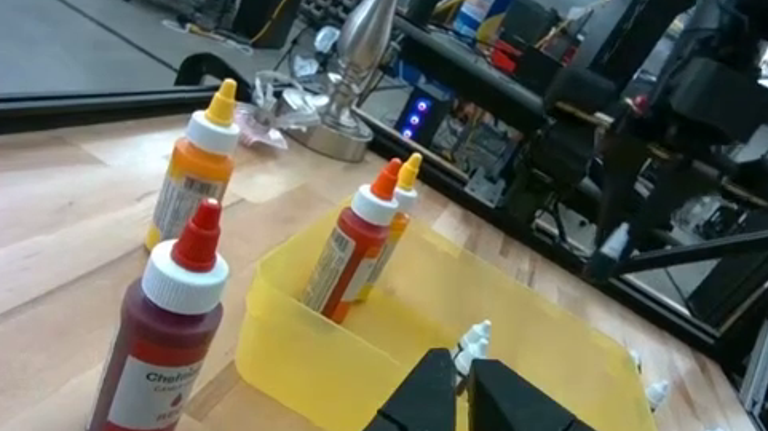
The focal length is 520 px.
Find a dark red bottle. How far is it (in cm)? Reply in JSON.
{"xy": [160, 350], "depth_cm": 19.3}
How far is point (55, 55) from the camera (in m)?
2.573
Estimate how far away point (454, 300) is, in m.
0.445
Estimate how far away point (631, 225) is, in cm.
37.5
